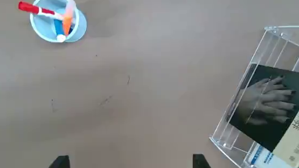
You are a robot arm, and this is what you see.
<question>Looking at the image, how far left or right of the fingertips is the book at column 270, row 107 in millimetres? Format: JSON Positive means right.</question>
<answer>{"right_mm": 271}</answer>
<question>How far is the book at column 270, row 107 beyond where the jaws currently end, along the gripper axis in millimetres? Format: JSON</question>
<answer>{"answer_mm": 277}</answer>
